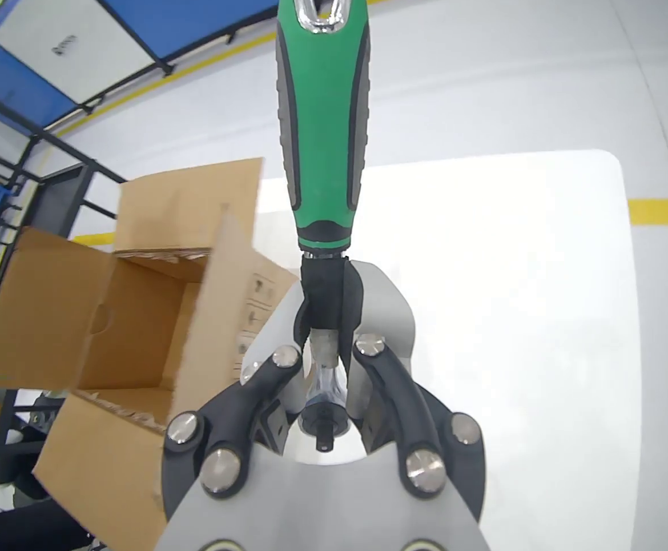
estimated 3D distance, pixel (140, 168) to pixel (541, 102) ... 2477 mm
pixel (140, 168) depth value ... 1978 mm
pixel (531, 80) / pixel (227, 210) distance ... 1477 mm
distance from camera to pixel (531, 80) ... 1114 mm
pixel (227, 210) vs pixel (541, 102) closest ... Pixel (227, 210)
